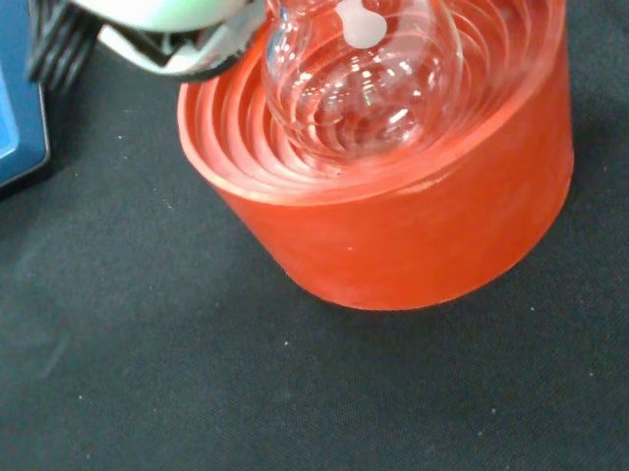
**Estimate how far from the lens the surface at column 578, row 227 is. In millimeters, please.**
152

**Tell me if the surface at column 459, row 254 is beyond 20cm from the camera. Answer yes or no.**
no

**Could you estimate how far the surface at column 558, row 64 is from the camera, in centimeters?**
12.2

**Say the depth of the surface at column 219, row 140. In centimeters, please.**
15.1

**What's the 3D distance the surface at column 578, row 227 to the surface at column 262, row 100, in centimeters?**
8.9

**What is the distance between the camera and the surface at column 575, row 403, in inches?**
5.1

